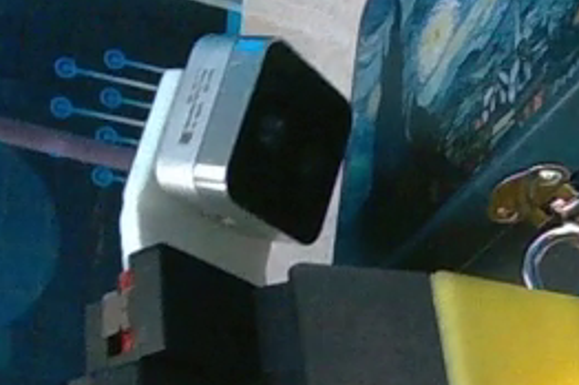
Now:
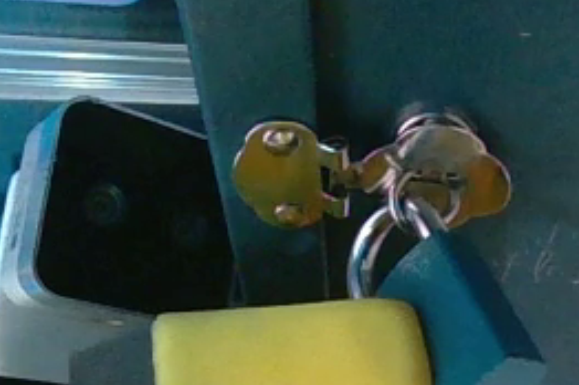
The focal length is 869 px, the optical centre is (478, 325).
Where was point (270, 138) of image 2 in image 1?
moved
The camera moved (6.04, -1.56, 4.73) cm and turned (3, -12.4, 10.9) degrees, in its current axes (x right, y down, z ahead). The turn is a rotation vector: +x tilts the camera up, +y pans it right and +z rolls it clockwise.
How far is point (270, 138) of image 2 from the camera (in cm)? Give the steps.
In image 1: it moved, so can't triangulate
Depth by eye ~ 11.1 cm
